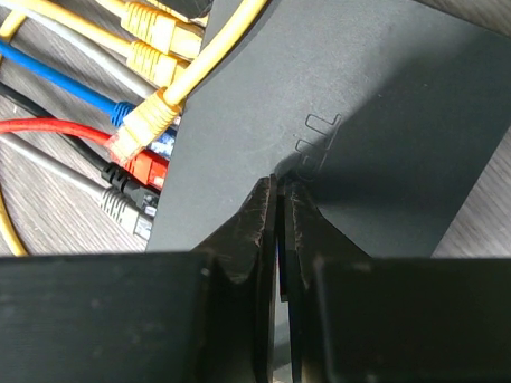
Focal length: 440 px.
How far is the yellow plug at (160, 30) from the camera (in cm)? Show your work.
Physical span ≈ 1.3 cm
Edge pixels: (153, 46), (168, 15)
Span in the image = √((168 - 153)² + (46 - 15)²) = 34 px
Depth = focal length · physical span / span in the image = 440 · 1.3 / 34 = 16.8 cm
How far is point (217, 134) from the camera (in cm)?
15.6
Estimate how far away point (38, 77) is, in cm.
21.5
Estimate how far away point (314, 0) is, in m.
0.132
